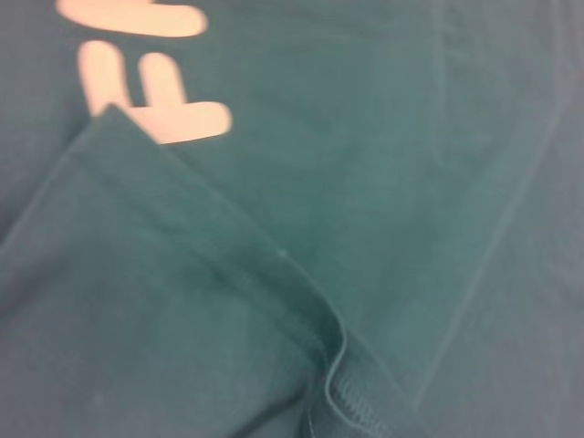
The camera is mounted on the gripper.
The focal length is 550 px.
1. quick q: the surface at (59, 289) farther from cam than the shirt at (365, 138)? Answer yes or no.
No
